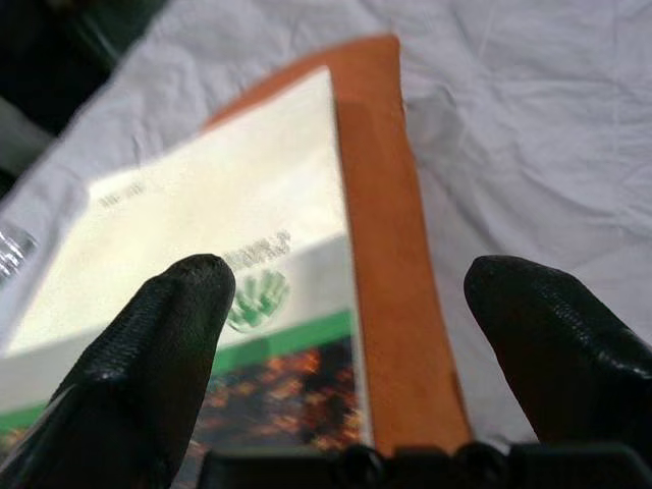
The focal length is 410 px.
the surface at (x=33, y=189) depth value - 591 mm
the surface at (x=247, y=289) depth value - 168 mm
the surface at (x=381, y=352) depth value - 148 mm
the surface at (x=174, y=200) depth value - 235 mm
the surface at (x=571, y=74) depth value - 317 mm
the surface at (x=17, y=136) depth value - 780 mm
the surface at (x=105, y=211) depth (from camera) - 262 mm
